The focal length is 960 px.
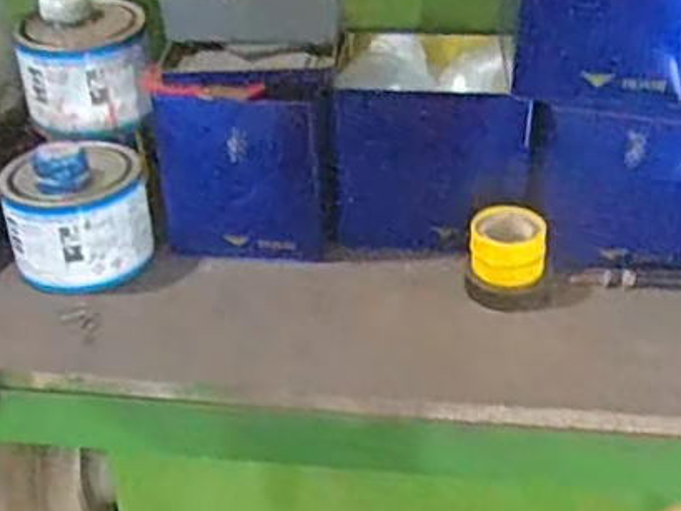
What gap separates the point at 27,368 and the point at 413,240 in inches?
12.64

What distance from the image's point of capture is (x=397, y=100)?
761 mm

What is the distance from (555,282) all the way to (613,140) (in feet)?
0.389

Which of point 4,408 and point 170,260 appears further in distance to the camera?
point 170,260

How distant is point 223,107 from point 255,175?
0.198 ft

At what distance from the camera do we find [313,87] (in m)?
0.742

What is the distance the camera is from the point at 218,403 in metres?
0.685

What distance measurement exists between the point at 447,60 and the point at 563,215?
184 millimetres

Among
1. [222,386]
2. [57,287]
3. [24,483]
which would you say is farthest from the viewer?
[24,483]

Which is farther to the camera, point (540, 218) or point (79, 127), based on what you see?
point (79, 127)

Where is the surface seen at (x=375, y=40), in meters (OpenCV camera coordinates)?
(0.032, -0.195, 0.870)

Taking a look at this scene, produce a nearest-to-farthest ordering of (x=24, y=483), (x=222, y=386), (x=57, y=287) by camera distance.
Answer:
(x=222, y=386)
(x=57, y=287)
(x=24, y=483)

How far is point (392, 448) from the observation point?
670 millimetres

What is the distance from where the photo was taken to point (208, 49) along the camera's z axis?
0.764 meters

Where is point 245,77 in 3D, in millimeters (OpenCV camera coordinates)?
(-72, -136, 732)

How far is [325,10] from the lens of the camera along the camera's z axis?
75.4 centimetres

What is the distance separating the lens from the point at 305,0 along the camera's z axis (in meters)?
0.749

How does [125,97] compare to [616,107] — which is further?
[125,97]

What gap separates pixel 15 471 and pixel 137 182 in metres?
0.662

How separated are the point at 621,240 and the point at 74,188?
1.410ft

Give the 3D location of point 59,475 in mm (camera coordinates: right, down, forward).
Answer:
(-391, 305, 1350)

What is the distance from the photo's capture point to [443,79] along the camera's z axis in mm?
783

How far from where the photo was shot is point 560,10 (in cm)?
67.3
